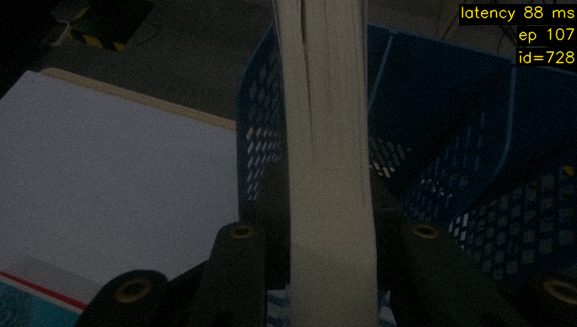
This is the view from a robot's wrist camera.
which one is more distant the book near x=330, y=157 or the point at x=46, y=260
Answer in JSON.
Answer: {"estimate": "point at x=46, y=260"}
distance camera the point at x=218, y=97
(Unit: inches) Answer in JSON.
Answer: {"estimate_in": 50.6}
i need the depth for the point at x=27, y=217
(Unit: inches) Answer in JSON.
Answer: {"estimate_in": 16.9}
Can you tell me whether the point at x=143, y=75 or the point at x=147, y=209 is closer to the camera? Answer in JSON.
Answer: {"estimate": "point at x=147, y=209"}
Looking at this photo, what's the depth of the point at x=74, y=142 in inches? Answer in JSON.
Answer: {"estimate_in": 18.8}
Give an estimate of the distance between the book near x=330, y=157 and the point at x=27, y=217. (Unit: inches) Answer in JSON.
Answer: {"estimate_in": 20.9}
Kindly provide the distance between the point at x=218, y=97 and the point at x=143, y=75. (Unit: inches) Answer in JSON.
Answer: {"estimate_in": 14.7}
